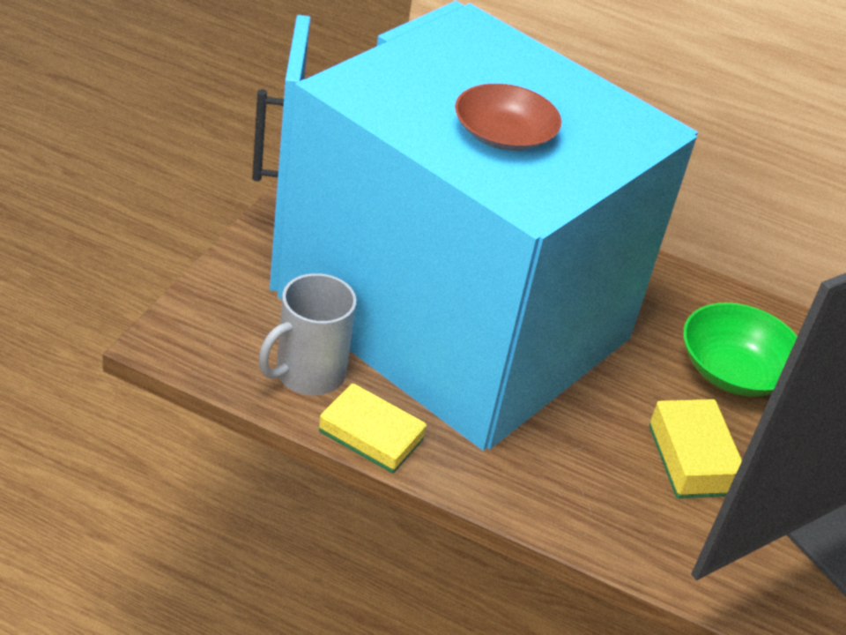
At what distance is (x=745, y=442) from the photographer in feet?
4.789

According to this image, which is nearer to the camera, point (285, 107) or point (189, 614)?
point (285, 107)

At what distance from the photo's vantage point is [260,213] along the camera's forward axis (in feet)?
5.367

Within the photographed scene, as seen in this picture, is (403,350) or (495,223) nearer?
(495,223)

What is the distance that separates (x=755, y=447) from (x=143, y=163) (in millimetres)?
1852

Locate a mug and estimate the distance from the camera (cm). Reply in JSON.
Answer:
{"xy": [312, 342], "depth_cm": 137.1}

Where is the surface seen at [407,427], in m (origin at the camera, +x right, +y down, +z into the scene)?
(-0.016, 0.113, 1.373)

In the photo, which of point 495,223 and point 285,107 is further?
point 285,107

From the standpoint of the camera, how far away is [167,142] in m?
2.754

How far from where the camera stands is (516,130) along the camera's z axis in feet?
4.340

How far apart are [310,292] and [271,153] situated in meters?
1.406

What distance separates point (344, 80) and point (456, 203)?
0.656 feet

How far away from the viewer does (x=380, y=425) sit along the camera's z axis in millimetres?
1369

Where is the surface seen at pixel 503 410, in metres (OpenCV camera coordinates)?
(0.083, 0.095, 1.369)

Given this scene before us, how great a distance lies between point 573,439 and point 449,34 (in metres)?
0.457

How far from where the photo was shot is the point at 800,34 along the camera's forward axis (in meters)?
1.717

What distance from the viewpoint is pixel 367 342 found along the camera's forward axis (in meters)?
1.451

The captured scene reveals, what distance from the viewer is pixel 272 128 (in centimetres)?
284.1

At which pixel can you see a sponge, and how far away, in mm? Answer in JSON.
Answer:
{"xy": [694, 447], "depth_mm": 1387}
